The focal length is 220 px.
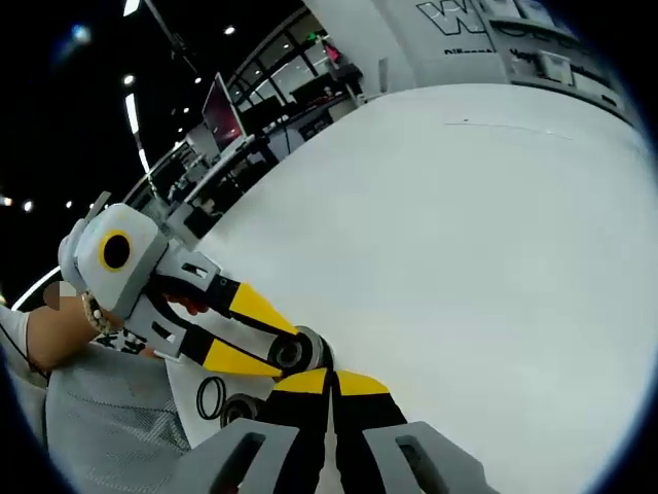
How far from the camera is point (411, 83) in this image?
1.31 meters

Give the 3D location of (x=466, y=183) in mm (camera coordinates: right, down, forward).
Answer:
(133, -78, 175)

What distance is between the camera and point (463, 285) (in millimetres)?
120

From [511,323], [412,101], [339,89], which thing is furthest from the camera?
[339,89]

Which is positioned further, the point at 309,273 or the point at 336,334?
the point at 309,273

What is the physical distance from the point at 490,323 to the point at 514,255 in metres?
0.05

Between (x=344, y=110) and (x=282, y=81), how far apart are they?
84.77 inches

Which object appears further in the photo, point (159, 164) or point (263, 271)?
point (159, 164)

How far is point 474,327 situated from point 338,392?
83 mm

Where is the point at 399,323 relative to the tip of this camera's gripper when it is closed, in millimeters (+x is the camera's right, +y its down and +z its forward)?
(38, -23, 1)

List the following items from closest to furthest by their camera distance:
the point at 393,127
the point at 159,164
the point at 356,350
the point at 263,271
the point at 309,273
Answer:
the point at 356,350, the point at 309,273, the point at 263,271, the point at 393,127, the point at 159,164

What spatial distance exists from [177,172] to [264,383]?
3875mm

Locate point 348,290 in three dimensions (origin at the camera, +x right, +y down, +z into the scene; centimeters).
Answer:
(1.2, 2.2, 16.3)

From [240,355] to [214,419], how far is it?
0.319 ft

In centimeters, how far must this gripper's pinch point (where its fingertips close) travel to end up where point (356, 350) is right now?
1.3

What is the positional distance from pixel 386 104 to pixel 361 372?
79.9 centimetres

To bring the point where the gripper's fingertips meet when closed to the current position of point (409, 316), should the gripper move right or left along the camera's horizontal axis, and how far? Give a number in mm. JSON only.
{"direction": "right", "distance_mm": 45}

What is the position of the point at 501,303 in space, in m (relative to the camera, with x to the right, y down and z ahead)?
(0.101, 0.024, 0.099)

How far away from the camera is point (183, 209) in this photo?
297.1cm

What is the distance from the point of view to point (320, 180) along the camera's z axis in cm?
33.2

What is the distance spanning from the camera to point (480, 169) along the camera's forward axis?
177 mm

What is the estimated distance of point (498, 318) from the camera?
9.5 cm

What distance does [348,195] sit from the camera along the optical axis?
0.26m

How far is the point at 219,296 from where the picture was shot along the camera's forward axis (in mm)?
129

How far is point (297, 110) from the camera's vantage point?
2124 mm

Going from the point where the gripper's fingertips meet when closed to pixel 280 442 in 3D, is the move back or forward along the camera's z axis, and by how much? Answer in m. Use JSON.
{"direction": "back", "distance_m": 0.082}

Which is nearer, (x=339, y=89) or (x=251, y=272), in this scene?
(x=251, y=272)
